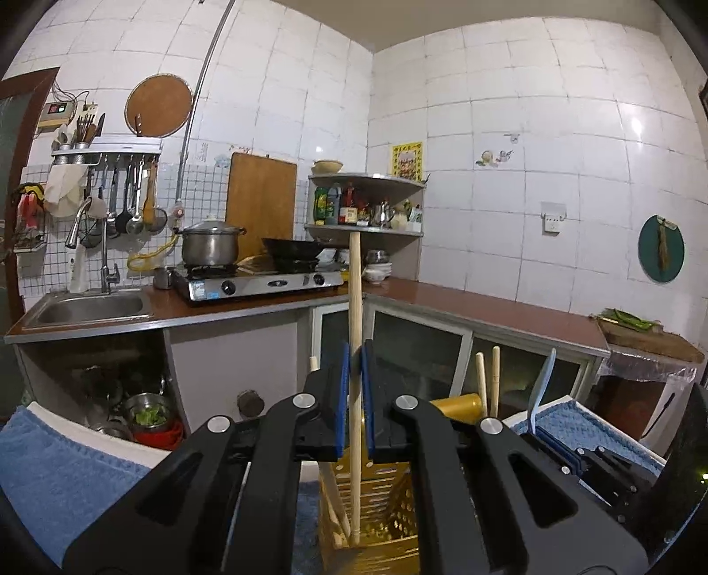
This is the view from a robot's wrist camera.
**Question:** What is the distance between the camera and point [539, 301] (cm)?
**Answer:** The depth is 124.2 centimetres.

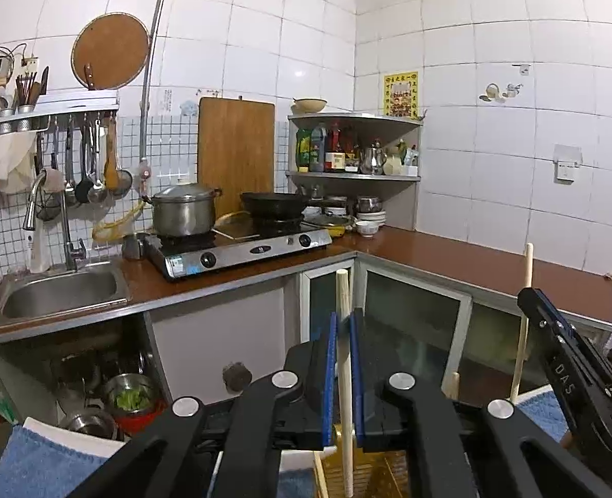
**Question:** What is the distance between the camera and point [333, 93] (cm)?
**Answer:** The depth is 184.5 centimetres.

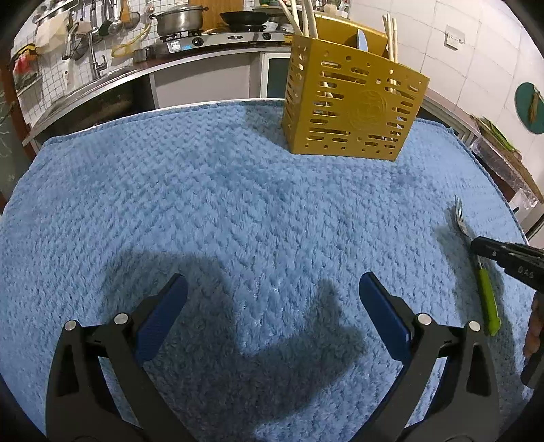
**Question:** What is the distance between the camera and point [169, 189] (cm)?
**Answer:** The depth is 18.0 centimetres.

